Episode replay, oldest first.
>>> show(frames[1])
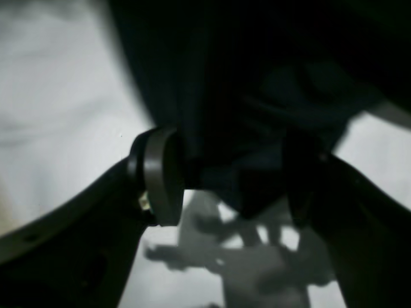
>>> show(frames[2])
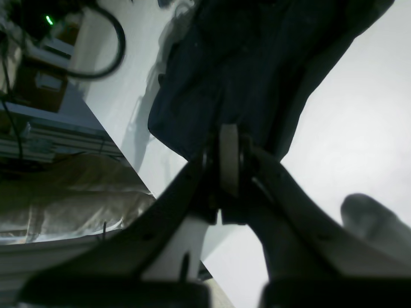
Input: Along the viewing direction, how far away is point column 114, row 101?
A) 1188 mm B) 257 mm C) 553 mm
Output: C
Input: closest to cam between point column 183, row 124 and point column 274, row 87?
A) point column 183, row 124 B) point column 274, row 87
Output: B
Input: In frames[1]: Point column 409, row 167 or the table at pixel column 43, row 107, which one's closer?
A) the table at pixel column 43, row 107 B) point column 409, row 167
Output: B
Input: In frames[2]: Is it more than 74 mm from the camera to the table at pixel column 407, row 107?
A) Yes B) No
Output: A
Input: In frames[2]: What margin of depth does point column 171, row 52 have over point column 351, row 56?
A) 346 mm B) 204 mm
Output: B
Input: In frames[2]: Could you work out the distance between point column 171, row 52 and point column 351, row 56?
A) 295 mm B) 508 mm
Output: A
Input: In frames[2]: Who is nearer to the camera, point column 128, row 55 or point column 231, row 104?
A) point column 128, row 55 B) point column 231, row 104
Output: B
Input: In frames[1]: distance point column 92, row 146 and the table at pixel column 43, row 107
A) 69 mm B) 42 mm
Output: A
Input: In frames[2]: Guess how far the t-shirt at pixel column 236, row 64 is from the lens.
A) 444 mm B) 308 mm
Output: B
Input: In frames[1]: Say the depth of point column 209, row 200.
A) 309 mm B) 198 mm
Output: B
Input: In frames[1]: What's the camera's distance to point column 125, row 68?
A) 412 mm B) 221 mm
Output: B
